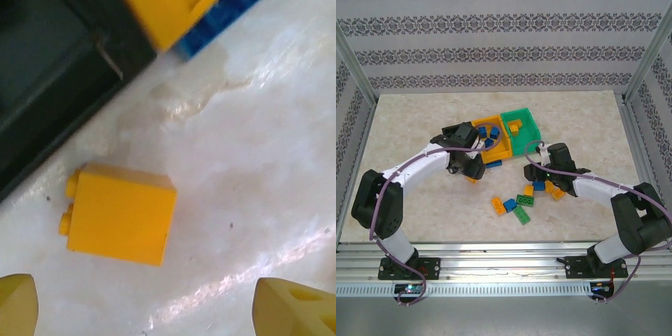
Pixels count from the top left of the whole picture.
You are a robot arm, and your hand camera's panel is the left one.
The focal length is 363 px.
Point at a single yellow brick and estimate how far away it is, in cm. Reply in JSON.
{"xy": [122, 213], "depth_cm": 14.0}
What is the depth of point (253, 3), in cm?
13.8
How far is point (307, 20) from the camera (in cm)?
16.2
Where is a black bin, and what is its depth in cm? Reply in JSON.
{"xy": [30, 50], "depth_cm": 15.9}
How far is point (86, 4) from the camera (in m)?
0.10
